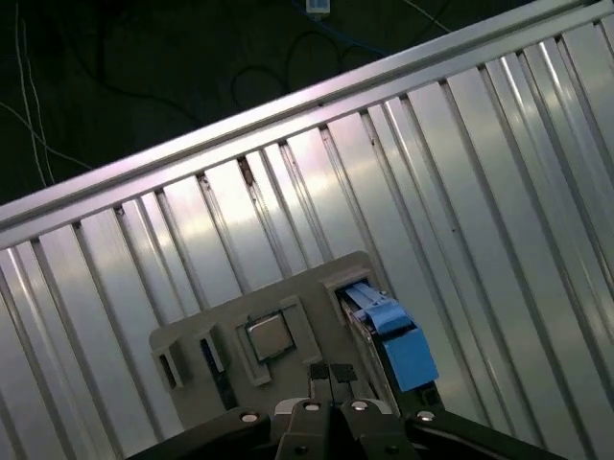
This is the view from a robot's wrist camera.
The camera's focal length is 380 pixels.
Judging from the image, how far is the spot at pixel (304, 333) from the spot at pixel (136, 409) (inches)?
Approximately 6.6 inches.
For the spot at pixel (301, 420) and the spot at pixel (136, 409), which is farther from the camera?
The spot at pixel (136, 409).
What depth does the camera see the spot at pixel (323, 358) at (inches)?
Approximately 13.1 inches.
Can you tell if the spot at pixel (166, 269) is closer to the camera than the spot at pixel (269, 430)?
No.
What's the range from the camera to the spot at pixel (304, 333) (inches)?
Approximately 12.9 inches.
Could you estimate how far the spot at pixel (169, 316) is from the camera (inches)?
Approximately 13.4 inches.
